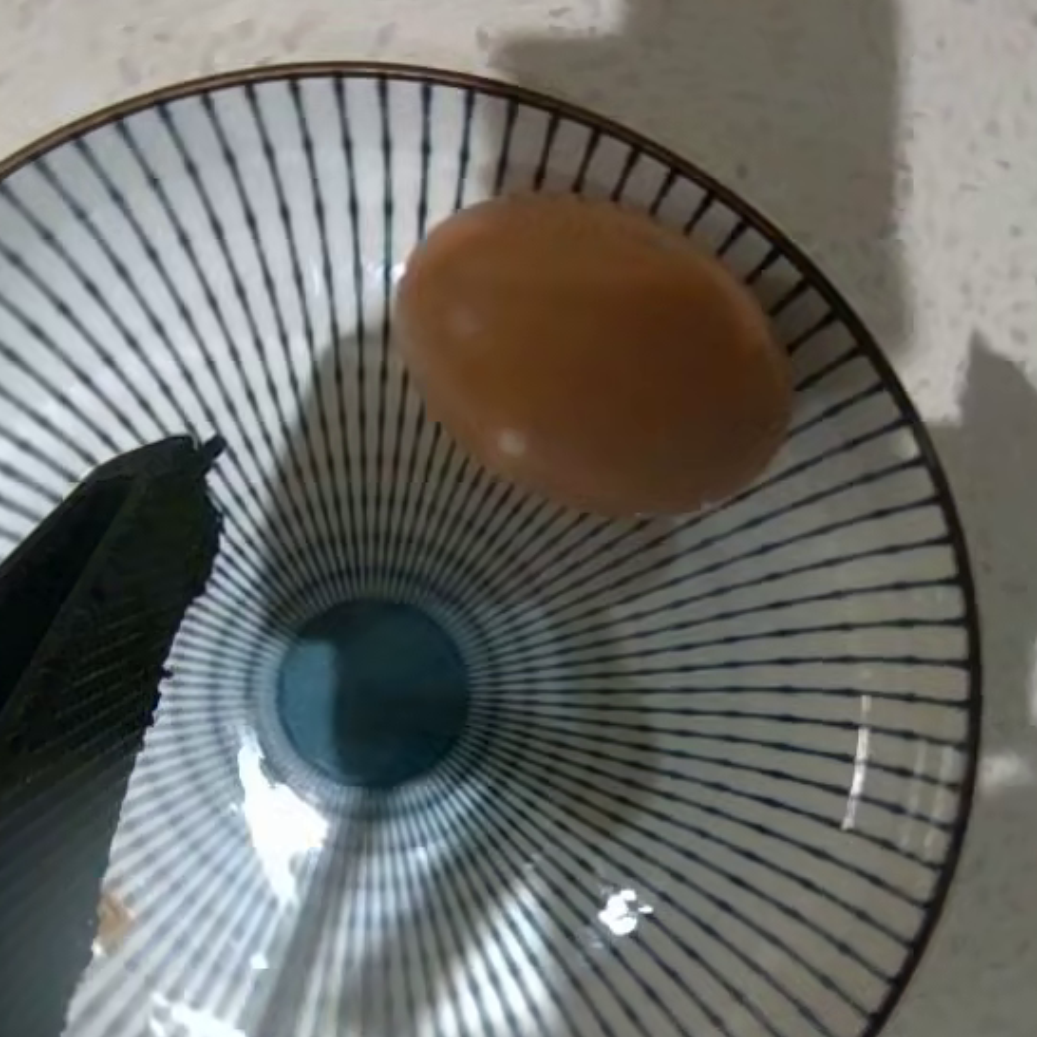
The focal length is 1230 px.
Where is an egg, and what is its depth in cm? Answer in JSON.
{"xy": [595, 361], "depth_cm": 16.8}
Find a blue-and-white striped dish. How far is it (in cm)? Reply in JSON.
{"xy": [536, 906], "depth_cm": 19.8}
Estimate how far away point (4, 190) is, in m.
0.17
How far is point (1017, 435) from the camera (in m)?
0.21
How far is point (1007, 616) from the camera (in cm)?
21.5
